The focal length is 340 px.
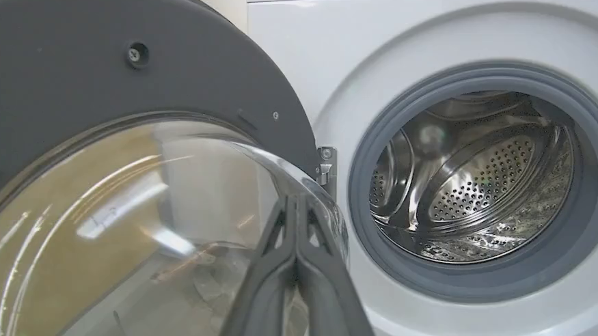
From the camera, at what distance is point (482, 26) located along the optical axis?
0.37 metres

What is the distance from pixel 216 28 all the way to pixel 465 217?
71.9 cm

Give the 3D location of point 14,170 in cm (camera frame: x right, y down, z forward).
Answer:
(-14.4, 0.1, 16.6)

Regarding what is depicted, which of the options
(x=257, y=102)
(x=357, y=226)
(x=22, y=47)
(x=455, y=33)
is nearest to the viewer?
(x=22, y=47)

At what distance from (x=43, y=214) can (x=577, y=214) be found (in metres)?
0.57

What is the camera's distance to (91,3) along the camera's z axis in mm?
180

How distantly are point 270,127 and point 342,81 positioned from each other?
14.2 centimetres

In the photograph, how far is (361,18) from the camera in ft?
1.26

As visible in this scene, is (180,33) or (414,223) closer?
(180,33)

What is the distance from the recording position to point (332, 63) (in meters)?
0.40

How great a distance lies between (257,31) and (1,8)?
0.950 ft

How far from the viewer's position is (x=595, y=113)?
37.1 centimetres

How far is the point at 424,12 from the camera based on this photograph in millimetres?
366

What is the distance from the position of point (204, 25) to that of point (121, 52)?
0.06m

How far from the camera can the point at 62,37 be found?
17.1cm

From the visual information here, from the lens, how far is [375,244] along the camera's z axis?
488 mm

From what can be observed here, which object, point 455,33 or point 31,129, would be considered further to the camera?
point 455,33

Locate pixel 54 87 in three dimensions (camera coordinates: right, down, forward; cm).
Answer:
(-12.6, -4.1, 17.2)

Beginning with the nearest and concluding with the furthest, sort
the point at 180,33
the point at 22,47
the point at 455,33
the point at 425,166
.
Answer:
1. the point at 22,47
2. the point at 180,33
3. the point at 455,33
4. the point at 425,166

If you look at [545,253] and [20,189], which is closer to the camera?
[20,189]

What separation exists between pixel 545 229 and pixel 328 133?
35.6cm

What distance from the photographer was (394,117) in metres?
0.42

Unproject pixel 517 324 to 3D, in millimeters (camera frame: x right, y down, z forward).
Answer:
(323, 232, 472)
